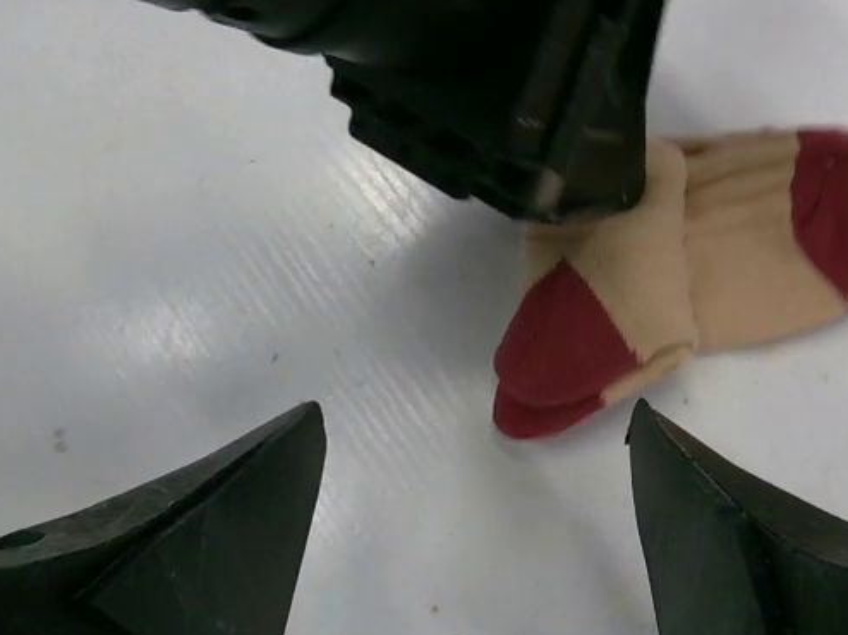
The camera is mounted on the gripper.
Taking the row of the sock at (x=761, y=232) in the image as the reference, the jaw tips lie below it.
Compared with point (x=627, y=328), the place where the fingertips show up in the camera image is lower.
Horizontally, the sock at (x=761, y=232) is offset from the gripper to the right.
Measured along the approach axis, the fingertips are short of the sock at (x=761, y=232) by 10.7 centimeters.
